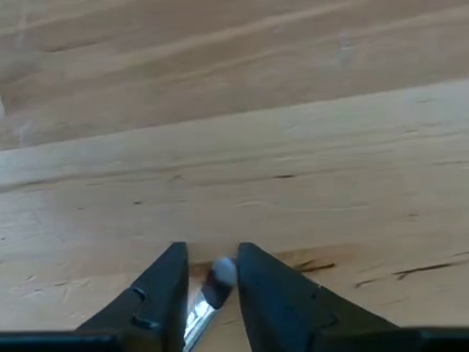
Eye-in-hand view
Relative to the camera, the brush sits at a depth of 107 millimeters.
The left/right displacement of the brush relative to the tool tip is 1 millimeter right.
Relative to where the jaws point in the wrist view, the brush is 5 millimeters down.
